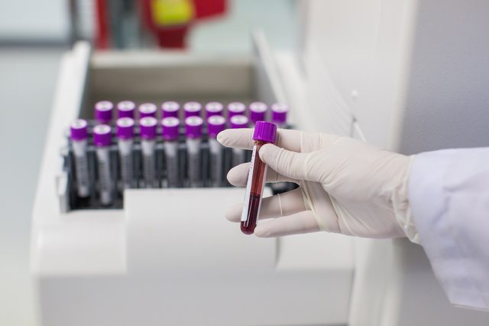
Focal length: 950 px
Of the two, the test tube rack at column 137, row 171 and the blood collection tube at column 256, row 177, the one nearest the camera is the blood collection tube.
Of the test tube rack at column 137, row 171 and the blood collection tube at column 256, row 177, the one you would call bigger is the test tube rack.
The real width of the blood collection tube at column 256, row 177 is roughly 1.4 cm.
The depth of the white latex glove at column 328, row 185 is 69.4 cm.
